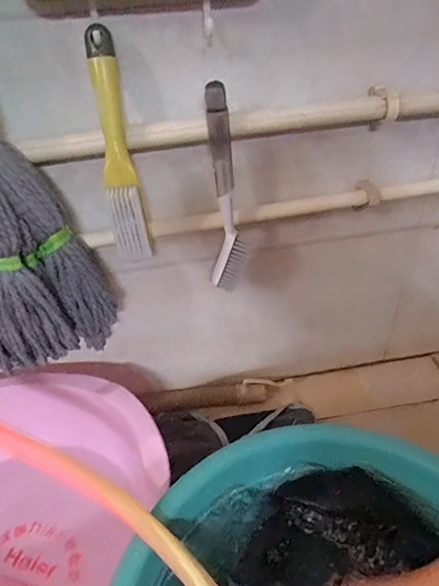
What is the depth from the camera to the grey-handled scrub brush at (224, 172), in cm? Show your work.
Opposite edges: (221, 82), (229, 290)
Real size across the line of sight ~ 23.6 cm
Apparent size = sqrt((229 - 221)**2 + (290 - 82)**2) = 208 px
Focal length ~ 430 px
Distance = focal length * real size / apparent size = 430 * 23.6 / 208 = 48.8 cm
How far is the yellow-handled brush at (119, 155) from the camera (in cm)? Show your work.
Opposite edges: (92, 23), (135, 257)
Real size across the line of sight ~ 23.8 cm
Apparent size = sqrt((135 - 92)**2 + (257 - 23)**2) = 238 px
Distance = focal length * real size / apparent size = 430 * 23.8 / 238 = 43.0 cm
